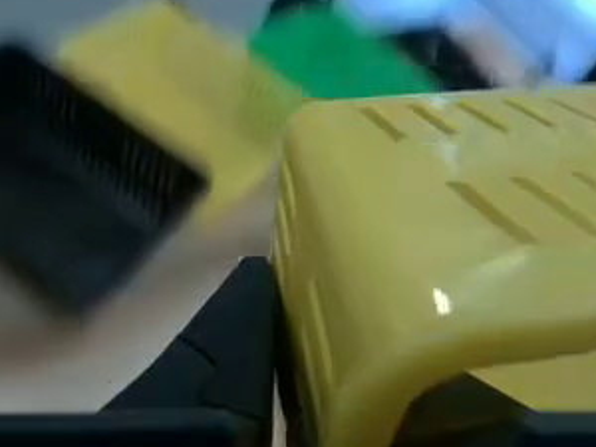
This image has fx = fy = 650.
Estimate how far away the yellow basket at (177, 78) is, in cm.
46.9
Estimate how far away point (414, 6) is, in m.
2.828
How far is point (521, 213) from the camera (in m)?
0.073
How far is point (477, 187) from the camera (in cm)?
7.7
